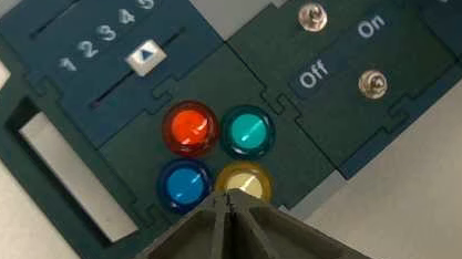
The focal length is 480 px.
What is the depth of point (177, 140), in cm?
27.5
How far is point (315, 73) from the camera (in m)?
0.287
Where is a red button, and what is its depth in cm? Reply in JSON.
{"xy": [192, 130], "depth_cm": 27.5}
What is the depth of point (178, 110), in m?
0.279
